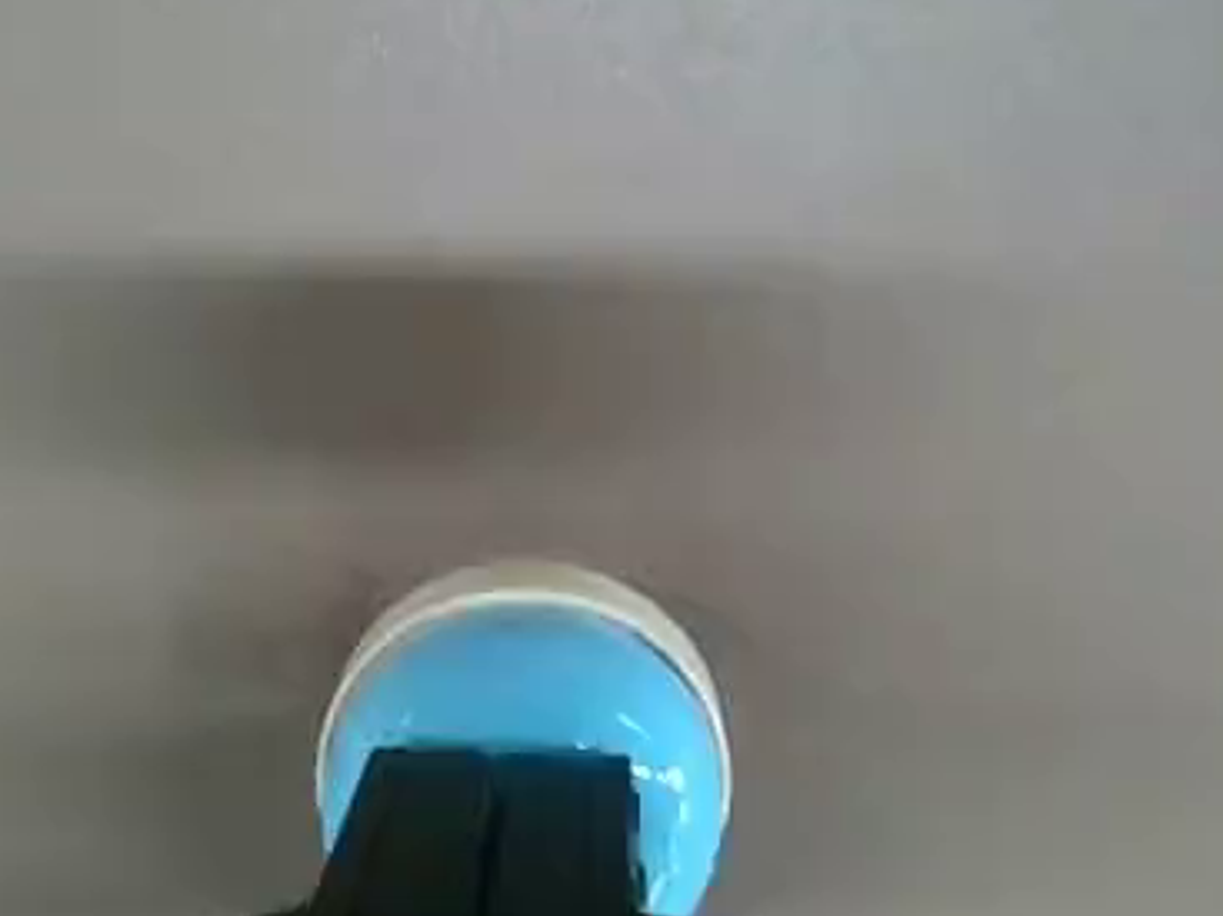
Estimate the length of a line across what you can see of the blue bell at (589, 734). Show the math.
True size ≈ 5.7 cm
Edge pixels: (338, 687), (728, 761)
Size in the image = √((728 - 338)² + (761 - 687)²) = 397 px
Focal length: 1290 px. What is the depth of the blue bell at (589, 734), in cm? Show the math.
Depth = focal length × true size / size in the image = 1290 × 5.7 / 397 = 18.5 cm
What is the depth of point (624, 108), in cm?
18.4
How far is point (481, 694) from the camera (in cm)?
17.5
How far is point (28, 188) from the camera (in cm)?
18.4
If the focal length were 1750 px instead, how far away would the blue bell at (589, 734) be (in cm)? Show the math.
Depth = focal length × true size / size in the image = 1750 × 5.7 / 397 = 25.1 cm
